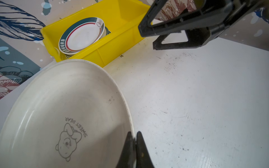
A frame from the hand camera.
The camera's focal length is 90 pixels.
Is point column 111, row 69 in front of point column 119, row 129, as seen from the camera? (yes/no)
no
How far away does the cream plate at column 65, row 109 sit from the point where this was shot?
4.8in
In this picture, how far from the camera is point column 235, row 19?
3.9in
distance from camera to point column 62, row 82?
5.3in
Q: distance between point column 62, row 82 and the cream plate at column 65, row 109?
1.5in
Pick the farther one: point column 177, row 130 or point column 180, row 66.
point column 180, row 66
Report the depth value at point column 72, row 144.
4.2in
